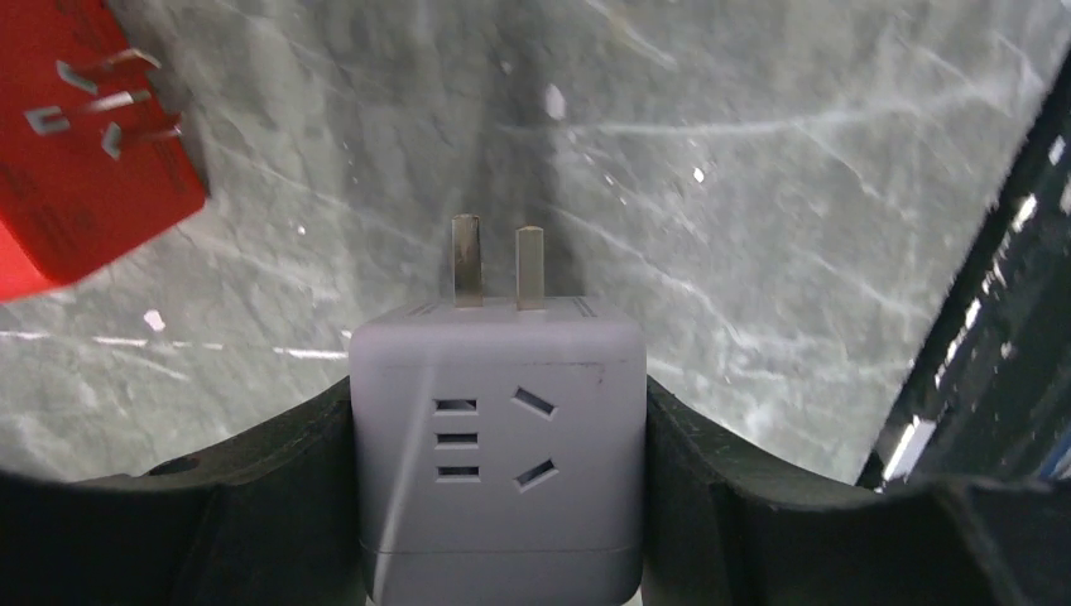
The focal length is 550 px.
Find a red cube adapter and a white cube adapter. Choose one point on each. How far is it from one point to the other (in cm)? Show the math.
Red cube adapter: pixel (101, 186), depth: about 11.9 cm
White cube adapter: pixel (500, 381), depth: about 9.7 cm
Gap across the image: about 9.8 cm
Depth gap = 11.9 - 9.7 = 2.2 cm
Total distance = sqrt(gap across the image^2 + depth gap^2) = sqrt(9.8^2 + 2.2^2) = 10.0 cm
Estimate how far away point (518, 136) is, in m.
0.150
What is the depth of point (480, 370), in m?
0.097
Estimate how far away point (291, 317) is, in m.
0.174
